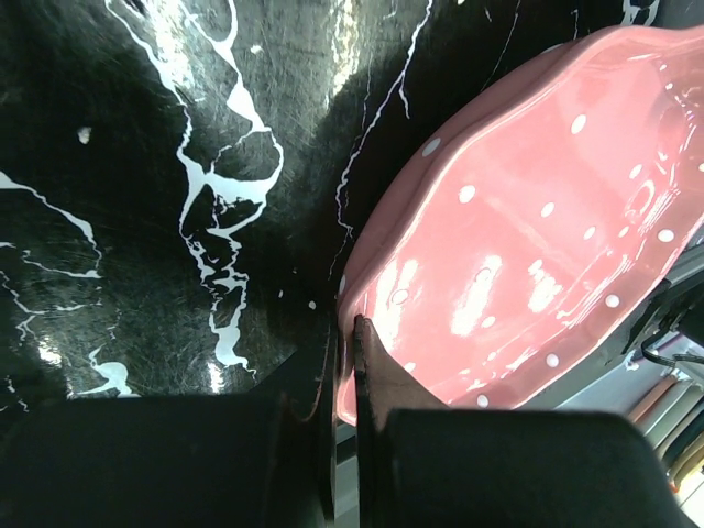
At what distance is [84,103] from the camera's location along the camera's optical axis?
0.081 meters

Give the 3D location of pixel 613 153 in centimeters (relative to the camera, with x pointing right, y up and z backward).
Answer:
(10.3, 4.5, -16.8)

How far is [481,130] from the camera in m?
0.110

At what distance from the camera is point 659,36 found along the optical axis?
12.5 cm

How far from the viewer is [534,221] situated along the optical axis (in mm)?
170

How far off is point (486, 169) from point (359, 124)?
0.159ft

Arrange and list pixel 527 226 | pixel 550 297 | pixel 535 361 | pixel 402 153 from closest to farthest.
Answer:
pixel 402 153 < pixel 527 226 < pixel 550 297 < pixel 535 361

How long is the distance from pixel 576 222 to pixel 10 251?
196mm

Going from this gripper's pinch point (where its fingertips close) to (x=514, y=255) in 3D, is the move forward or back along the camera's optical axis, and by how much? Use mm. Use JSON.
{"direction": "forward", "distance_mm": 28}

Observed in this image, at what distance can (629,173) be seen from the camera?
7.14 inches

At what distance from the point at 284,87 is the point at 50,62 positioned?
4.6 centimetres

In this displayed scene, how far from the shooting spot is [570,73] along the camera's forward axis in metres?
0.110

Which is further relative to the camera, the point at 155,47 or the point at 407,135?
the point at 407,135

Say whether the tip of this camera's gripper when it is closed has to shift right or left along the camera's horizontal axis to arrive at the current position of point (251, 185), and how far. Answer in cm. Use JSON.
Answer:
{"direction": "left", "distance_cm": 2.4}

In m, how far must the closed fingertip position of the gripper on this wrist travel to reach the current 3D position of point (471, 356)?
0.086

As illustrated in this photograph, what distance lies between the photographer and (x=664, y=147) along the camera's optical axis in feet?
0.593

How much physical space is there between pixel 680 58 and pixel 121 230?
0.605 feet

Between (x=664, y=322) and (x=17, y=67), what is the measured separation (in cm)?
52.8

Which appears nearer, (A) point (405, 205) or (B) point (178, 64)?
(B) point (178, 64)

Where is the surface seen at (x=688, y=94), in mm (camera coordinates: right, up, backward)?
(128, 67, -162)

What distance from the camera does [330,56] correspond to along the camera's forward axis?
0.335ft

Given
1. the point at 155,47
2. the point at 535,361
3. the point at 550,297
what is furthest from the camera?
the point at 535,361

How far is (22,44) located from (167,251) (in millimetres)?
50

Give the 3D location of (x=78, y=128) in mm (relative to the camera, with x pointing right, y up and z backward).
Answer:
(-54, 27, -83)

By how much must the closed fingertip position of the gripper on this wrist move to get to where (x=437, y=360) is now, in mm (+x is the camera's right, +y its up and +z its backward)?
(39, -22, -43)

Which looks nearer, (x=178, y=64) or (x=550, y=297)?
(x=178, y=64)

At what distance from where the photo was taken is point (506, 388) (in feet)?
0.765
